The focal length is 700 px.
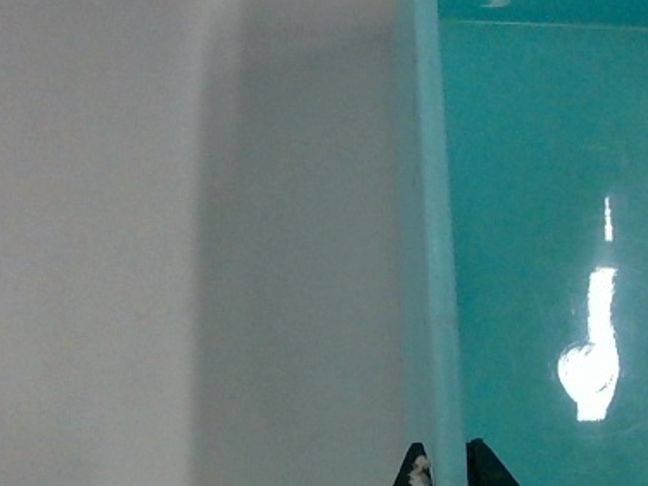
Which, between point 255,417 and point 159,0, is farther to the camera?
point 159,0

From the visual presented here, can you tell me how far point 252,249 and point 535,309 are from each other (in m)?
0.078

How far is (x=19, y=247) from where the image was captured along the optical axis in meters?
0.194

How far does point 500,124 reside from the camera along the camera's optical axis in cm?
20.2

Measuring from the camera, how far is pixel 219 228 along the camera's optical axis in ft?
0.649

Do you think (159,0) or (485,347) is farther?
(159,0)

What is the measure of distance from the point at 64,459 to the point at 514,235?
0.420 ft

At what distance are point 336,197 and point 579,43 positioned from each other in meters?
0.090

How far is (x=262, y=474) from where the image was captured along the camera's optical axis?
0.171 m

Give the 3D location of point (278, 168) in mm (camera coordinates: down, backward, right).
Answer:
(-21, -204, -13)

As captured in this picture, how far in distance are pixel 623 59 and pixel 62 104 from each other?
0.548 feet

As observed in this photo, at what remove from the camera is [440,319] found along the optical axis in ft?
0.301

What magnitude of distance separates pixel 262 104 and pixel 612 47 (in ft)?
0.356

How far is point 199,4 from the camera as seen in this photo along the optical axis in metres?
0.222

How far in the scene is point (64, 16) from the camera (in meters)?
0.220

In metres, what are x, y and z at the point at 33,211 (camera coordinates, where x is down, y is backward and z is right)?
(-0.008, -0.198, -0.079)

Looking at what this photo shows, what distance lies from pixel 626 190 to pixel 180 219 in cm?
12.7

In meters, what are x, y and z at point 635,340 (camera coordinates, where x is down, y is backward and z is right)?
(0.026, -0.179, 0.083)

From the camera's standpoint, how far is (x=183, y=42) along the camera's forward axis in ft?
0.715

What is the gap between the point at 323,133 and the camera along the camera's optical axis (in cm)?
20.9
